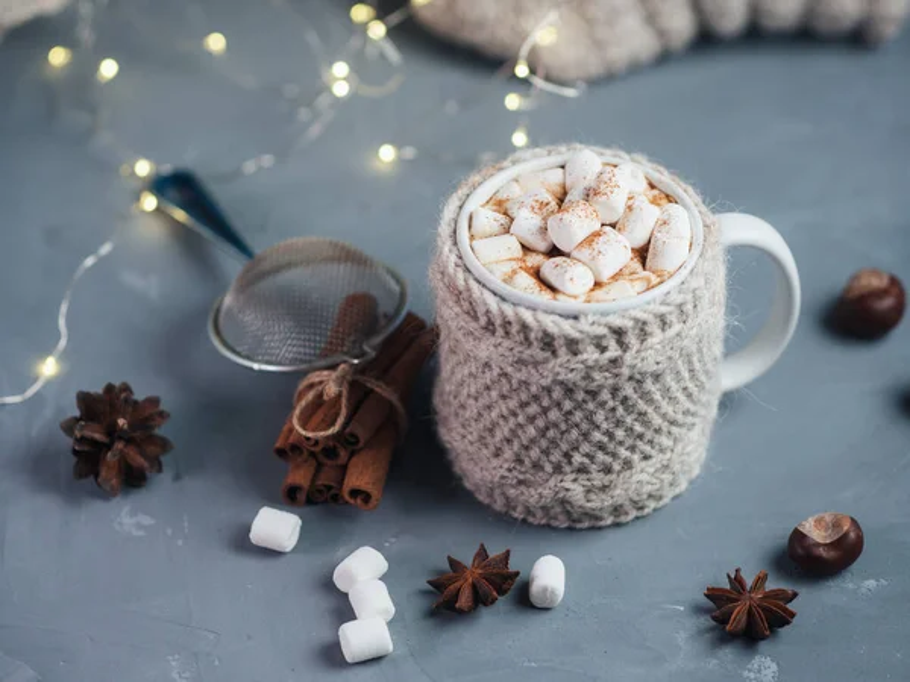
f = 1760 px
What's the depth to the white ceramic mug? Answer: About 58.1 centimeters.
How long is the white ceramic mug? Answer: About 11.9 centimeters.
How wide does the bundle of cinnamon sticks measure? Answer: About 3.8 centimeters.
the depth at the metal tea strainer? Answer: About 65.9 centimeters.
